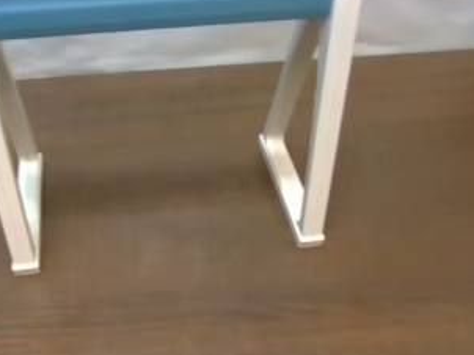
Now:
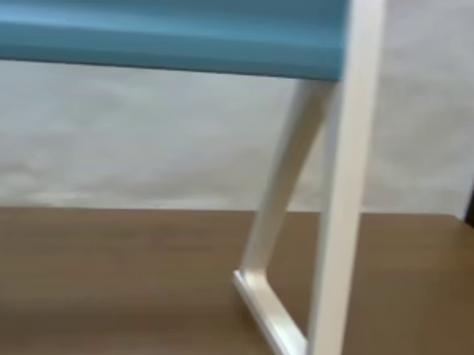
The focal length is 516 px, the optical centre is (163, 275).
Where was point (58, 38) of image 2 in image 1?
[112, 14]
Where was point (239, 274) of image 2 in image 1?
[262, 138]
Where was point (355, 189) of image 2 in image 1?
[338, 101]
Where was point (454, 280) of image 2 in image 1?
[455, 129]
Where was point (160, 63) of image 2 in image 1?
[187, 22]
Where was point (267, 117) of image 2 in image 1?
out of view
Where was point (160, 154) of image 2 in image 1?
hidden
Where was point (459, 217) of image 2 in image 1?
out of view
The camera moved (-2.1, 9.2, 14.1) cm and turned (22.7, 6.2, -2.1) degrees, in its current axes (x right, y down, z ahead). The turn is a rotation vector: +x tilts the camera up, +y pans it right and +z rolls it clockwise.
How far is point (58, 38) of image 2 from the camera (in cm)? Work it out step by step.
Same point in image 1: (112, 14)
Lens distortion: small
Corrected for the turn = (112, 14) rotated by (-22.7, -6.2, 2.1) degrees = (68, 233)
Shift in y = 233 - 38 = 195 px
Pixels from centre = 233 - 275 = -42 px
Depth = (focal length * move down - pixels from centre * move ahead) / shift = (516 * 9.2 - (-42) * 14.1) / 195 = (4747.2 - (-592.2)) / 195 = 5339.4 / 195 = 27.4 cm
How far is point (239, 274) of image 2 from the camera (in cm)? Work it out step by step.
Same point in image 1: (262, 138)
Lens distortion: small
Corrected for the turn = (262, 138) rotated by (-22.7, -6.2, 2.1) degrees = (204, 349)
Shift in y = 349 - 274 = 75 px
Pixels from centre = 349 - 275 = 74 px
Depth = (focal length * move down - pixels from centre * move ahead) / shift = (516 * 9.2 - 74 * 14.1) / 75 = (4747.2 - 1043.4) / 75 = 3703.8 / 75 = 49.4 cm
